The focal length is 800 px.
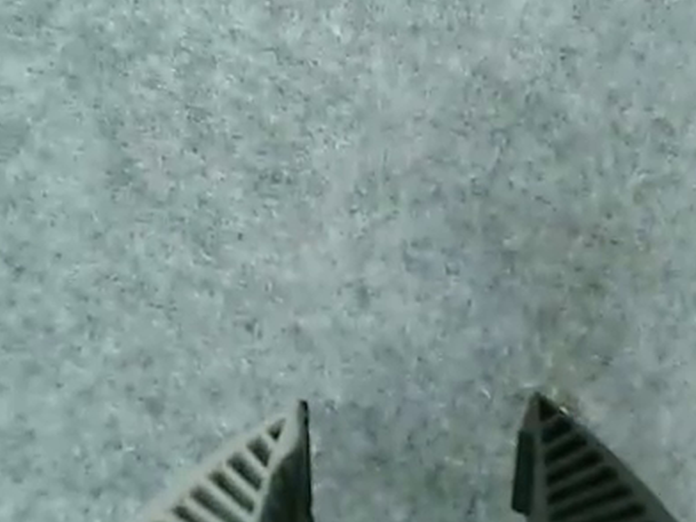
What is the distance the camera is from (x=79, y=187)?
0.616 ft

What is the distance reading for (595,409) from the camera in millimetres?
187

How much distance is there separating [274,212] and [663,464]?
0.362 ft

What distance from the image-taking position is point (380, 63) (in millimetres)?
209

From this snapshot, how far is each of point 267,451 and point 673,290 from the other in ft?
0.421

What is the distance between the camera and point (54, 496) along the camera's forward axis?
16.5 cm

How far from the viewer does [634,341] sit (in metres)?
0.193

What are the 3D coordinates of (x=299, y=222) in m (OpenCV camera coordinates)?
(-0.011, -0.009, 0.192)

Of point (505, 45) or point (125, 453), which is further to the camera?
point (505, 45)

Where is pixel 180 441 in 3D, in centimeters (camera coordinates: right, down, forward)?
(-3.6, 3.9, 17.2)

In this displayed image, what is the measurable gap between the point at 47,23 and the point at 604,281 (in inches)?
5.82

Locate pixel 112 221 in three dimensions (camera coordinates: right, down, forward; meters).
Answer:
(-0.053, -0.009, 0.186)

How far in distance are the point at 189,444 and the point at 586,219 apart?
4.40 inches

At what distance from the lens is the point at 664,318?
0.197 meters

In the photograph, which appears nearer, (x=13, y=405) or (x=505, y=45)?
(x=13, y=405)

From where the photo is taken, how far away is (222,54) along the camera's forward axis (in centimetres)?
20.4

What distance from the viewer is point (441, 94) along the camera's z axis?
209 millimetres

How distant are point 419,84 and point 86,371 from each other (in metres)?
0.107

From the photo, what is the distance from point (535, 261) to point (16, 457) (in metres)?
0.125

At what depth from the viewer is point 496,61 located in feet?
0.703
